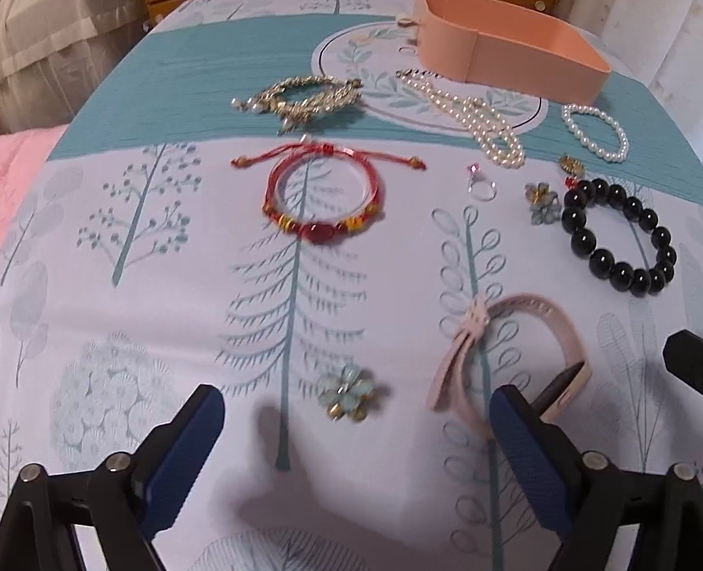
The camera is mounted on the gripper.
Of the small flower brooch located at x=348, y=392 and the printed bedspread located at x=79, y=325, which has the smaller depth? The small flower brooch is closer.
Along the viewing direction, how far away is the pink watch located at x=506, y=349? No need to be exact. Approximately 15 centimeters.
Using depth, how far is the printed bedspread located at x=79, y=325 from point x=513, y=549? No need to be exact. Approximately 24 centimeters.
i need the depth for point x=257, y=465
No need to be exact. Close to 13 centimeters.
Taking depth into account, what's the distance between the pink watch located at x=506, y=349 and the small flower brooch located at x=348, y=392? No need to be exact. I get 8 centimeters.
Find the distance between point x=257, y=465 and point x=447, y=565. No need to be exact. approx 9 centimeters
